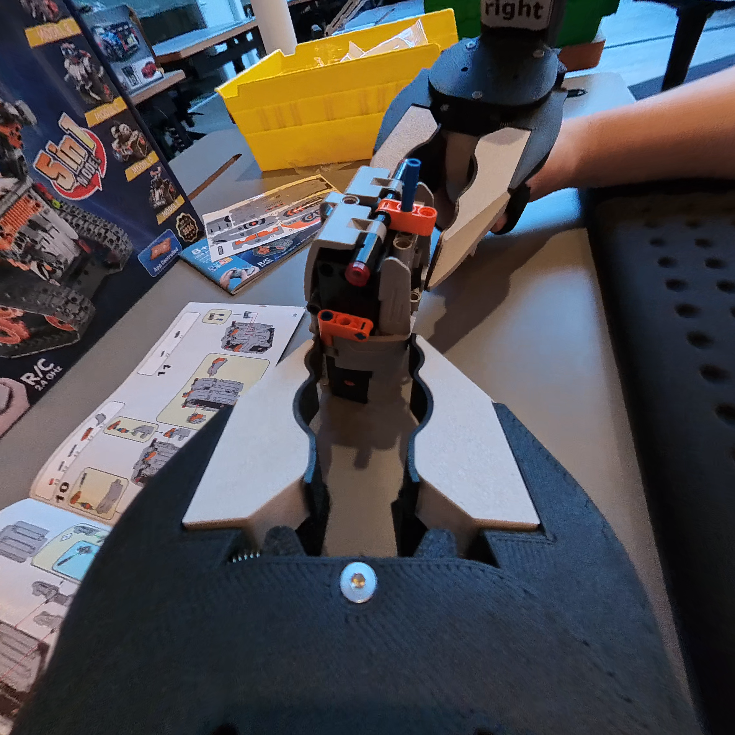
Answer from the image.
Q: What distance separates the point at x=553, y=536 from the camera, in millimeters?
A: It's 60mm away.
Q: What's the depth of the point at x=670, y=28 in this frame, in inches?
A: Approximately 105in.
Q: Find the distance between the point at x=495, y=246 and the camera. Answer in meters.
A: That's 0.27m.
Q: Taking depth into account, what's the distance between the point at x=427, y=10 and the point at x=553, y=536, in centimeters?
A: Around 78cm, point to point.
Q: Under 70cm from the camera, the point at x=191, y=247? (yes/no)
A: yes
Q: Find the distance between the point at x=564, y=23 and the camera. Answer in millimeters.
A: That's 476mm.
